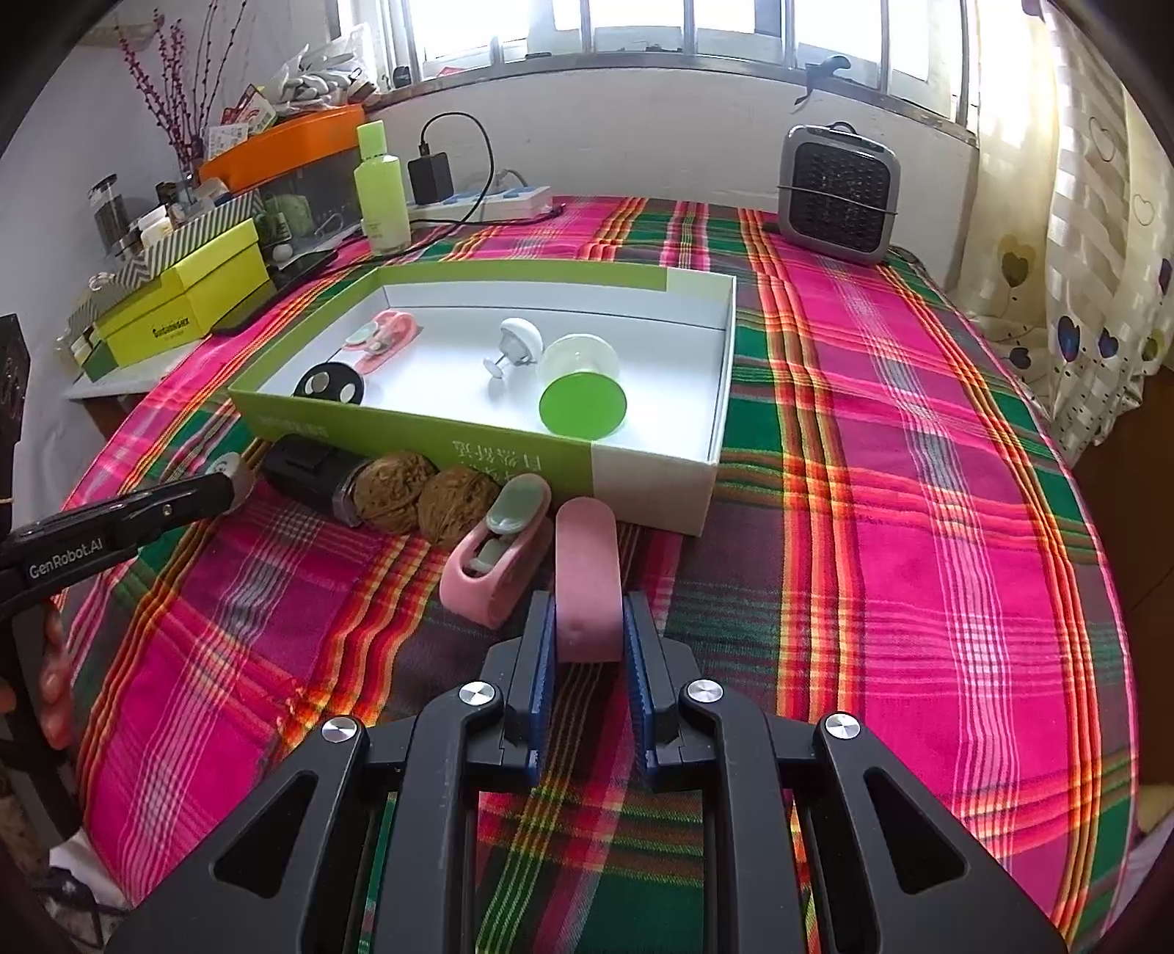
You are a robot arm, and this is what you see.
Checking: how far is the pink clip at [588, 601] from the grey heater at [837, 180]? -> 17 inches
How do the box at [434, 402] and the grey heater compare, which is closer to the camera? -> the box
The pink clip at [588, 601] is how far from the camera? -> 4 inches
